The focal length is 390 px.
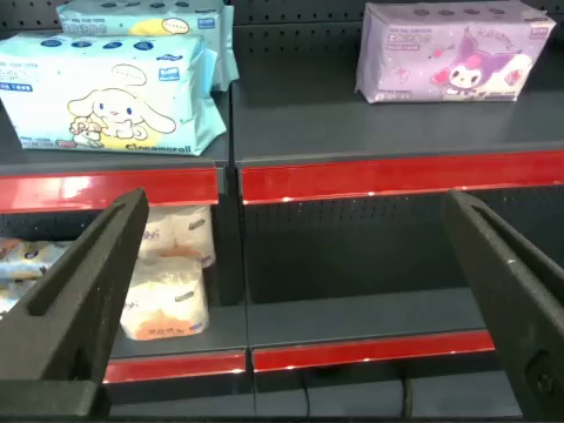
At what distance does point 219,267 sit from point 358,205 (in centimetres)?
34.7

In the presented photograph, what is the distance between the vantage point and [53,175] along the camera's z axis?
1.335 feet

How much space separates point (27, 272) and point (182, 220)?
325mm

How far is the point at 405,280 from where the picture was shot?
2.690ft

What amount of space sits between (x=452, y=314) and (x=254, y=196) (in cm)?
54.0

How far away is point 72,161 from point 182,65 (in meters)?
0.163

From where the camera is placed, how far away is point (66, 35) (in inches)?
16.23

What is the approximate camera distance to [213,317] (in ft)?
2.439

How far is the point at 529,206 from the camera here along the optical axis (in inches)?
37.62

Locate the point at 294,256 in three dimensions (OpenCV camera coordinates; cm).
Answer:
(2.6, 10.1, 86.2)

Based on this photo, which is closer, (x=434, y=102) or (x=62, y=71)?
(x=62, y=71)

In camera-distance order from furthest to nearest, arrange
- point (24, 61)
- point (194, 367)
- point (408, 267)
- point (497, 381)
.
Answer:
1. point (497, 381)
2. point (408, 267)
3. point (194, 367)
4. point (24, 61)

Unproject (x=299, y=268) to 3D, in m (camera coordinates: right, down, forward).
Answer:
(0.035, 0.123, 0.837)

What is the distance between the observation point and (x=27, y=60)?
14.55 inches

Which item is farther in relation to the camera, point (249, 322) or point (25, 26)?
point (249, 322)

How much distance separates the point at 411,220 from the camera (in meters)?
0.945

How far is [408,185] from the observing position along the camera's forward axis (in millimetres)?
437

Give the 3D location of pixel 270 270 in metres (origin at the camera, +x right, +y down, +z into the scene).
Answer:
(-0.025, 0.128, 0.832)

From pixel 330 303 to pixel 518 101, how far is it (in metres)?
0.465

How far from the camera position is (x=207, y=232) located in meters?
0.788

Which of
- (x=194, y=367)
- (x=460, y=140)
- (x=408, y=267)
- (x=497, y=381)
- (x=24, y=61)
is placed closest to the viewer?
(x=24, y=61)

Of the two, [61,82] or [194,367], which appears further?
[194,367]

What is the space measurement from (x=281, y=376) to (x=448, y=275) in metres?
0.495
